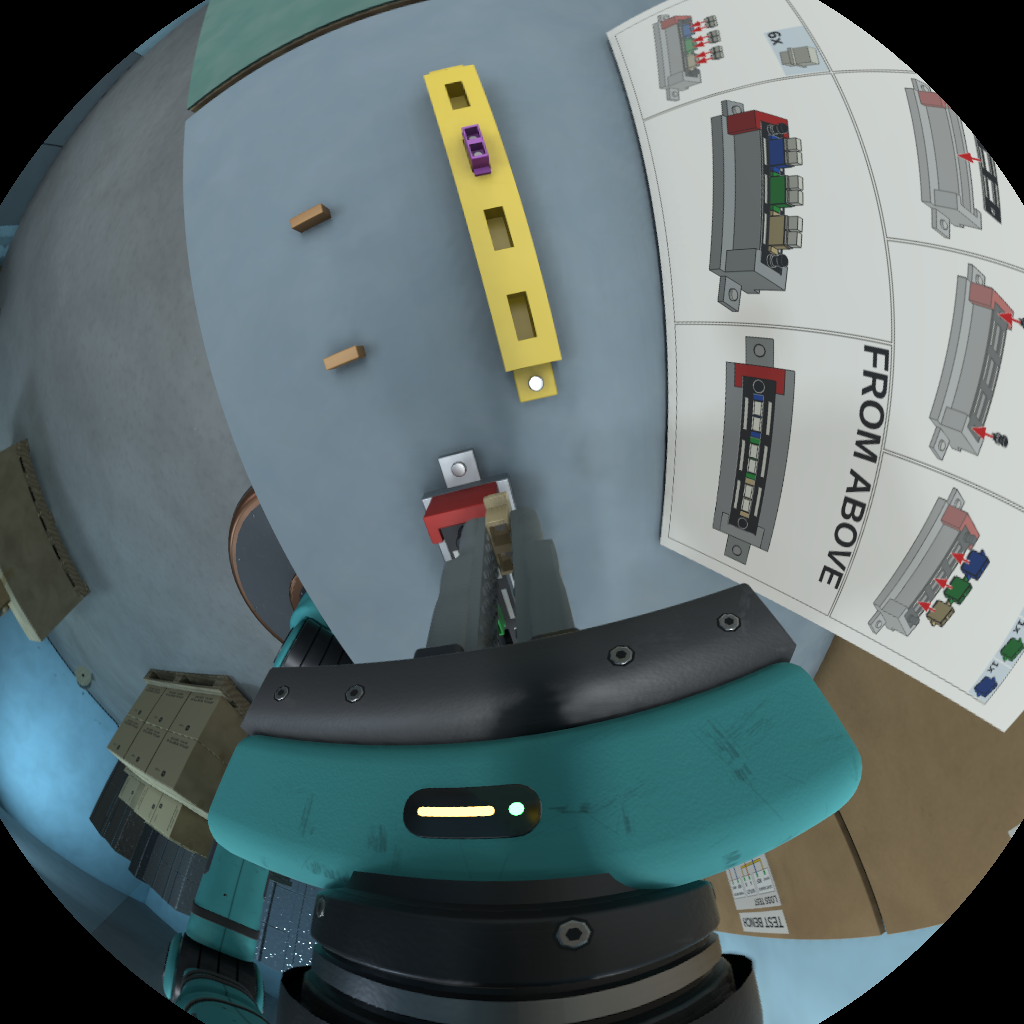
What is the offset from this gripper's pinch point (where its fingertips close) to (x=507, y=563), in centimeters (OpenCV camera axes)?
(0.1, 1.3, 0.0)

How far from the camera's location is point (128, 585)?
4.215 feet

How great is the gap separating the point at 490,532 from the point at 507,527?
0.011 metres

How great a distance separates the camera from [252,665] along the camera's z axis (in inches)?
59.03

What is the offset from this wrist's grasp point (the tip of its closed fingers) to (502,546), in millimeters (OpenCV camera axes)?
(0, 5, -11)

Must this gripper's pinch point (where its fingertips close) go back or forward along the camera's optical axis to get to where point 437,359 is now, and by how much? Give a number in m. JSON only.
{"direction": "forward", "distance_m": 0.051}

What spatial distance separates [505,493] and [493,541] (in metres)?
0.026

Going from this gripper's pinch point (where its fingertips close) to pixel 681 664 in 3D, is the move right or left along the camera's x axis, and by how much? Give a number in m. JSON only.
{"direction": "right", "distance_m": 0.031}

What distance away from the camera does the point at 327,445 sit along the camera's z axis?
8.82 inches

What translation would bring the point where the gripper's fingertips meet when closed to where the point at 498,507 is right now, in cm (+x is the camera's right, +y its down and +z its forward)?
(-0.2, -1.1, -0.5)

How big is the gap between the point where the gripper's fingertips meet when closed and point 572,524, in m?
0.113

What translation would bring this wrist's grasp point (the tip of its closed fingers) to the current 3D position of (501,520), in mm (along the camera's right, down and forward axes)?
(-1, -6, -16)

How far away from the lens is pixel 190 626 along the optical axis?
1.394 metres

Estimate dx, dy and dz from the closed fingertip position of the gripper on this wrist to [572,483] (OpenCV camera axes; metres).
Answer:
(0.045, -0.028, 0.089)

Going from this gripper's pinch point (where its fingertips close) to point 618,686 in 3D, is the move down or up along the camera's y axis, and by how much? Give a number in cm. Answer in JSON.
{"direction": "down", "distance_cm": 1.8}

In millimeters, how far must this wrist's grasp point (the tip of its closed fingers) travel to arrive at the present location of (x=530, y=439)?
95

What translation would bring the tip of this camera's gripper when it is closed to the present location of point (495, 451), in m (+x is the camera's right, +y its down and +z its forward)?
(-0.007, -0.048, 0.078)

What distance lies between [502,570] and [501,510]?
0.082 ft

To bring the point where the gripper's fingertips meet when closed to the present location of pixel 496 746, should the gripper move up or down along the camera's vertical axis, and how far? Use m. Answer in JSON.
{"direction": "down", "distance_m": 0.026}

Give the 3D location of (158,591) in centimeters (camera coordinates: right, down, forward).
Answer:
(-199.3, 44.8, 129.2)
